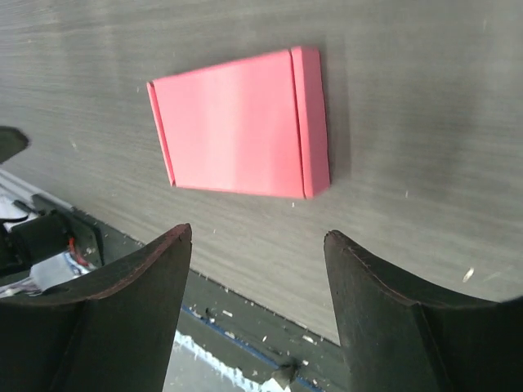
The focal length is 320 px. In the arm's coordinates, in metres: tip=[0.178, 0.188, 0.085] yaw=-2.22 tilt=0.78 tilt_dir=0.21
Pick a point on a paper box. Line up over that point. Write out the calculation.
Paper box: at (242, 130)
Spot straight below the gripper: (313, 198)
Error right in the picture ~ -0.047 m
Error up in the picture ~ 0.036 m
Picture right, in the arm's axes = (cos(yaw), sin(yaw)) = (cos(-2.22), sin(-2.22)) = (-0.605, -0.797)
Picture up, in the arm's axes = (-sin(yaw), cos(yaw)) = (0.797, -0.605)
Move = error right * picture right + error up * picture up = -0.047 * (-0.605, -0.797) + 0.036 * (0.797, -0.605) = (0.057, 0.016) m
New position = tip + move = (0.178, 0.188) + (0.057, 0.016) = (0.235, 0.204) m
Length of the move = sqrt(0.057**2 + 0.016**2) = 0.059 m
Lined up to begin with (within 0.02 m)? 0.059 >= 0.02, so no
